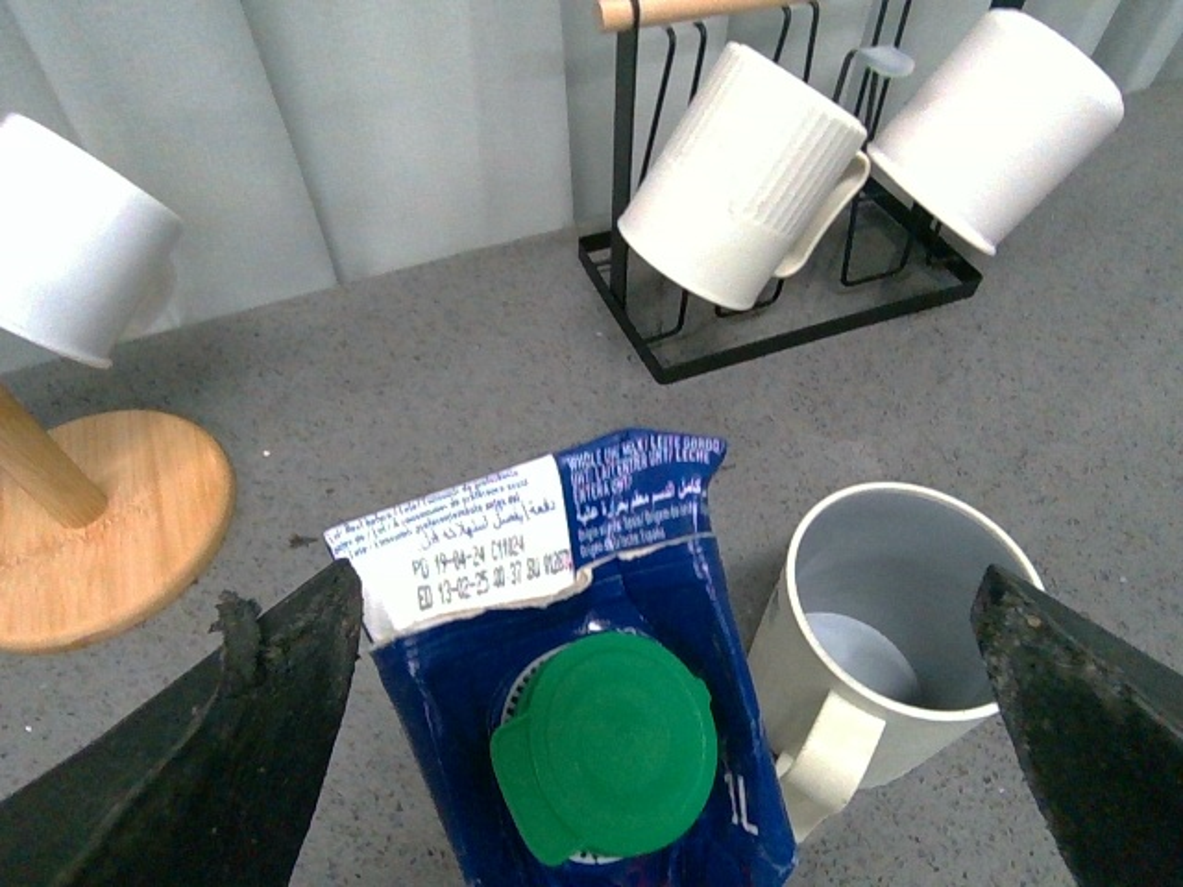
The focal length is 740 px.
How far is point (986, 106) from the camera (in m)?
0.35
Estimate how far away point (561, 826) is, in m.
0.10
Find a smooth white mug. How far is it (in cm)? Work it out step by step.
Pixel: (1017, 106)
Edge pixels: (933, 72), (1058, 182)
Apparent size = sqrt((1058 - 933)^2 + (182 - 72)^2) = 167 px
Physical size: about 8.4 cm
Distance from the camera = focal length * physical size / apparent size = 740 * 8.4 / 167 = 37.2 cm
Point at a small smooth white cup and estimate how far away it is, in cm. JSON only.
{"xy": [762, 161], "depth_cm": 31.9}
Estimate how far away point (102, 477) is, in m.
0.36
